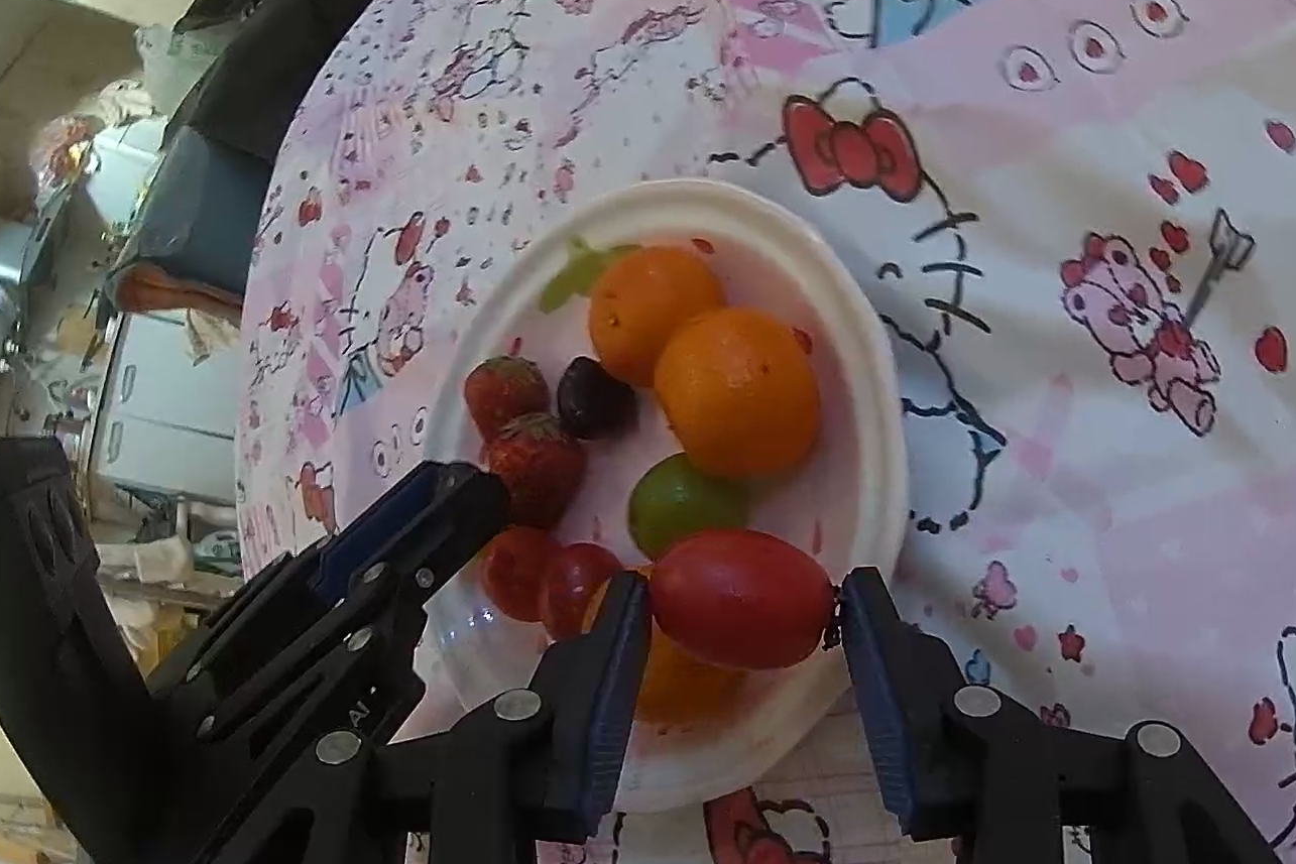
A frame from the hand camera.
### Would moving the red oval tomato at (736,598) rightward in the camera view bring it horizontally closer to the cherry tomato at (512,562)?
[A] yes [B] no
[B] no

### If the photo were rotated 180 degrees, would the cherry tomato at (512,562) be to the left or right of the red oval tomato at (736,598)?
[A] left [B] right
[B] right

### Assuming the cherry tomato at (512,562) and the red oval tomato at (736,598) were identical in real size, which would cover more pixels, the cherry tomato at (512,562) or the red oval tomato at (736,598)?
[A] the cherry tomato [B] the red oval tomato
[B] the red oval tomato

